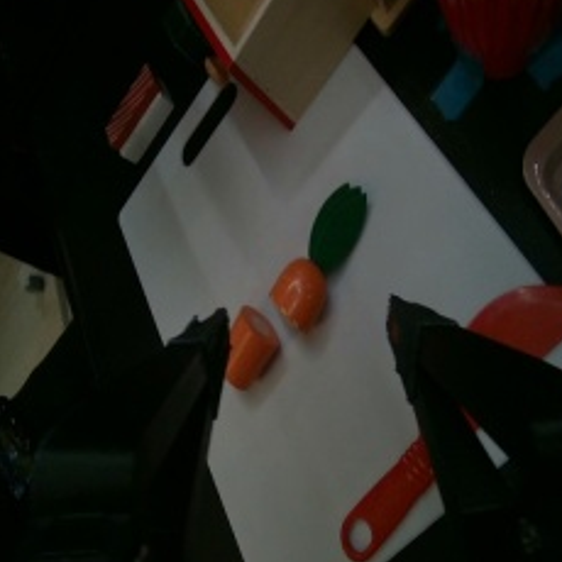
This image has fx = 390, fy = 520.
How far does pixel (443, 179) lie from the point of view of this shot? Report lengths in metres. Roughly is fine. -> 0.27 metres
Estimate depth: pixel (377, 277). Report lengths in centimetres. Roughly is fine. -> 28 centimetres
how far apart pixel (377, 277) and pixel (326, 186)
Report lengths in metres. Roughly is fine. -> 0.07 metres
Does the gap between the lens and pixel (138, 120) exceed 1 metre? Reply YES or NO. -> NO
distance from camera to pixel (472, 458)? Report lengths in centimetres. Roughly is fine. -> 11 centimetres
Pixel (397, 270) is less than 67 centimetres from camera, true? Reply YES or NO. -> YES
